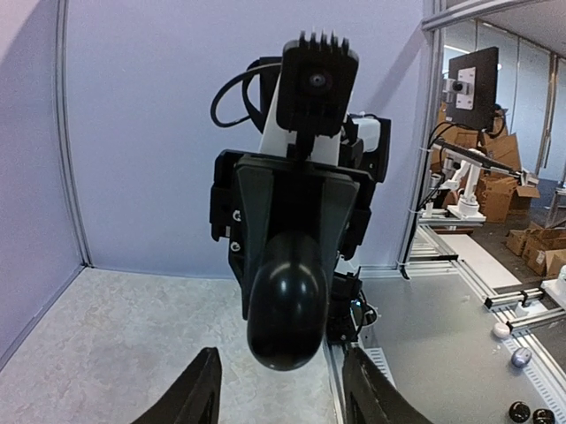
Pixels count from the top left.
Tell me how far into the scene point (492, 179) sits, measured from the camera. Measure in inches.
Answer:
126.5 inches
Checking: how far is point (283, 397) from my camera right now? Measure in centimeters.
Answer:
47.2 centimeters
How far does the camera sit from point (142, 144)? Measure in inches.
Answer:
29.1 inches
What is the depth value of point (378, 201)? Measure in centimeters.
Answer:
81.8 centimeters
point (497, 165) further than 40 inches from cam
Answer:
No
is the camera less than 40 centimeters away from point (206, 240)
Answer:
No
